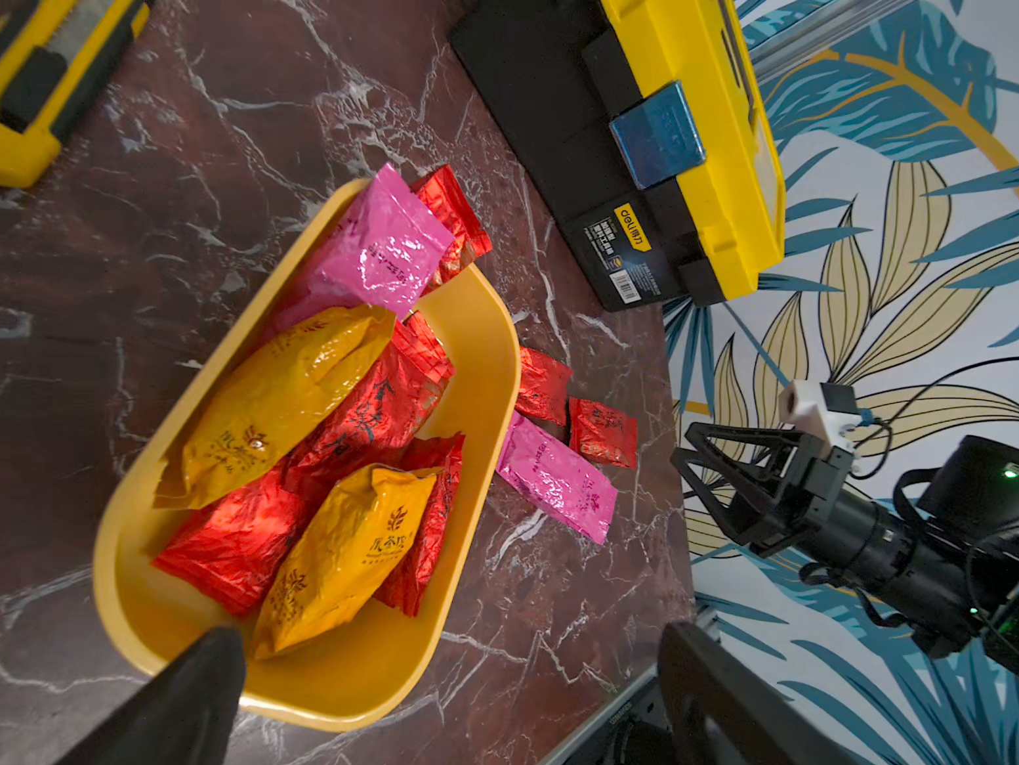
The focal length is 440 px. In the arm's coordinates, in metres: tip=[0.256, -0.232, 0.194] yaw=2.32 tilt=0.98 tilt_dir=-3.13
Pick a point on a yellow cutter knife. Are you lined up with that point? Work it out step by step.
Yellow cutter knife: pixel (26, 88)
Where the gripper would land if lowered vertically: (207, 559)
Error right in the image: about -0.087 m
Error up in the image: about 0.182 m
Image right, in the arm's axes = (cos(yaw), sin(yaw)) = (cos(2.32), sin(2.32)) = (-0.681, 0.732)
Image up, in the arm's axes = (-sin(yaw), cos(yaw)) = (-0.732, -0.681)
Move = error right * image right + error up * image up = -0.087 * (-0.681, 0.732) + 0.182 * (-0.732, -0.681) = (-0.074, -0.188) m
Goal = tip + move = (0.256, -0.232) + (-0.074, -0.188) = (0.182, -0.420) m
Distance to move = sqrt((-0.074)^2 + (-0.188)^2) = 0.202 m
Lined up (within 0.02 m)? 0.202 >= 0.02, so no
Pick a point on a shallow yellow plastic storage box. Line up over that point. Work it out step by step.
Shallow yellow plastic storage box: pixel (367, 683)
Where the gripper would land if lowered vertically: (207, 559)
Error right in the image: about 0.068 m
Error up in the image: about -0.058 m
Image right, in the arm's axes = (cos(yaw), sin(yaw)) = (cos(2.32), sin(2.32)) = (-0.681, 0.732)
Image up, in the arm's axes = (-sin(yaw), cos(yaw)) = (-0.732, -0.681)
Move = error right * image right + error up * image up = 0.068 * (-0.681, 0.732) + (-0.058) * (-0.732, -0.681) = (-0.004, 0.089) m
Goal = tip + move = (0.256, -0.232) + (-0.004, 0.089) = (0.252, -0.143) m
Distance to move = sqrt((-0.004)^2 + 0.089^2) = 0.089 m
Lined up to begin with (within 0.02 m)? 0.089 >= 0.02, so no
